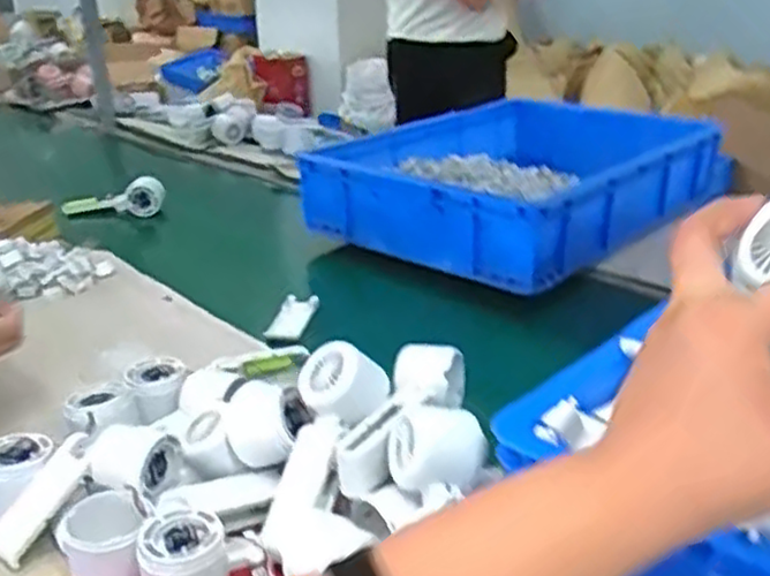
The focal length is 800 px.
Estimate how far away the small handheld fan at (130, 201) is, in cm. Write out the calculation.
Endpoints: (61, 205), (162, 205)
Real span ≈ 17.6 cm
Span in the image = 162 − 61 = 101 px
Distance = focal length × real span ÷ span in the image = 800 × 17.6 ÷ 101 = 139.4 cm
